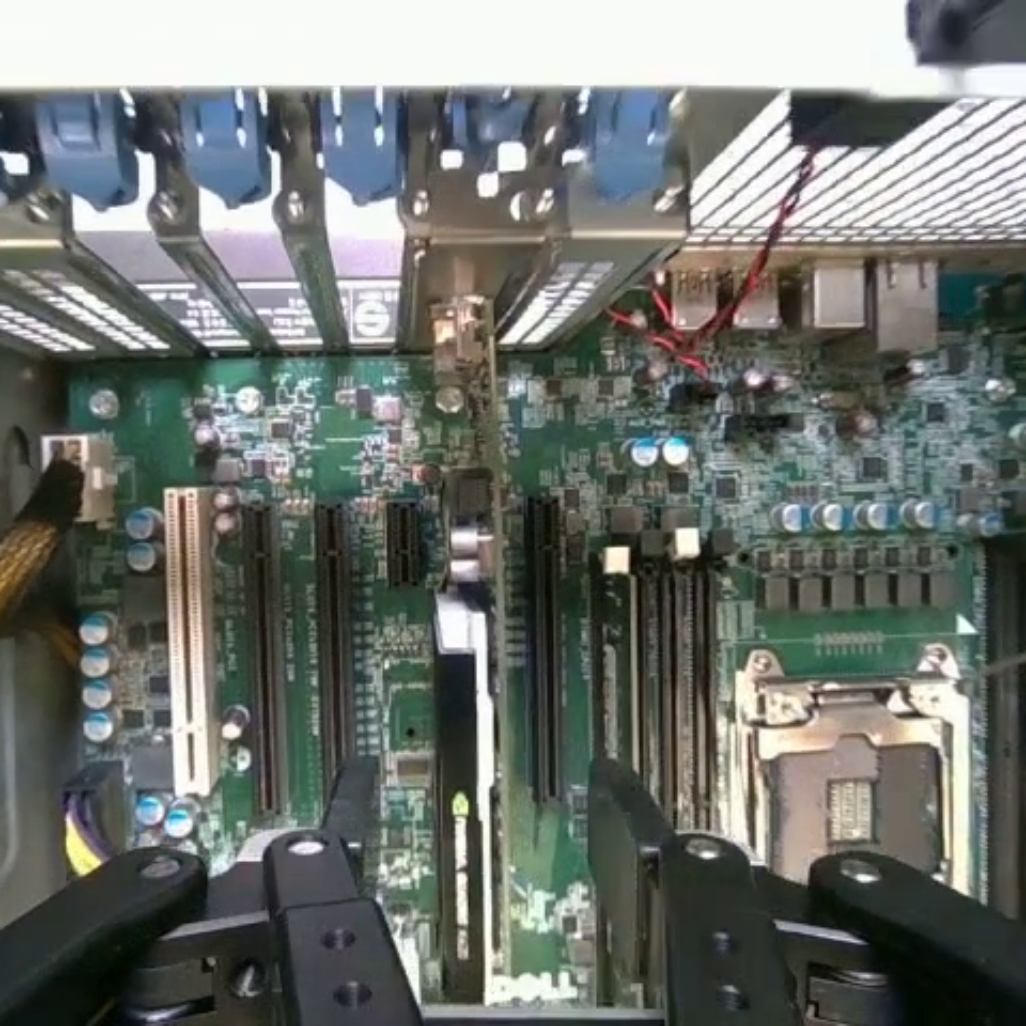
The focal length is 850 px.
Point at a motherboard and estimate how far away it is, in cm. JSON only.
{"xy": [721, 567], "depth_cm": 23.8}
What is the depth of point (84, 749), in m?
0.24
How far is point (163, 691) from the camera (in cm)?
24.2
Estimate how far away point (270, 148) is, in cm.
12.9
